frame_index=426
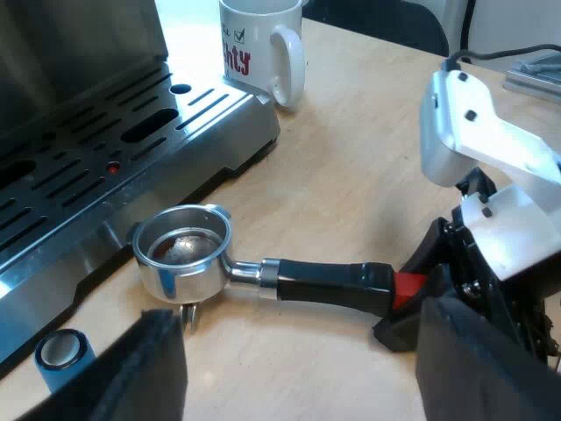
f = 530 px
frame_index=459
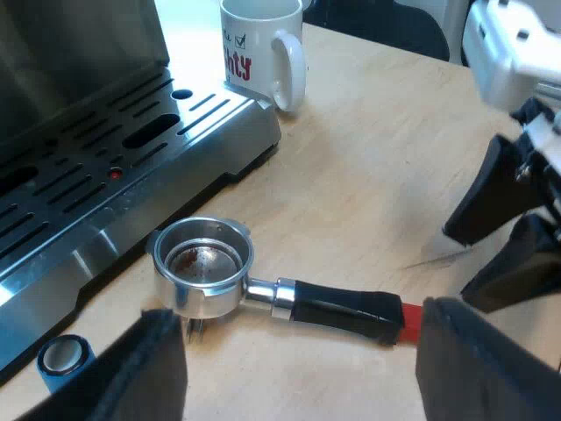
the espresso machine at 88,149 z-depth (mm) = 404
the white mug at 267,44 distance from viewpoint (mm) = 509
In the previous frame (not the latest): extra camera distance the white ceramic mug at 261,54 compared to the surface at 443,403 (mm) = 413
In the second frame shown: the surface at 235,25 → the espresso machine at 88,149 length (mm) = 194
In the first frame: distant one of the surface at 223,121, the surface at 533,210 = surface at 223,121
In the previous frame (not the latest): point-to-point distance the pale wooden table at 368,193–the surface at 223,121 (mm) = 136
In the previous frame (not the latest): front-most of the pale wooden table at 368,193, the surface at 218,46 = pale wooden table at 368,193
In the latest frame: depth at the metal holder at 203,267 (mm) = 333
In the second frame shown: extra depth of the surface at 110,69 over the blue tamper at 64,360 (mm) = 212
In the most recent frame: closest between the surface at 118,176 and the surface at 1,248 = surface at 1,248
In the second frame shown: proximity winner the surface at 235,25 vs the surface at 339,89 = surface at 235,25
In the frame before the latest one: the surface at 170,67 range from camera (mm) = 494
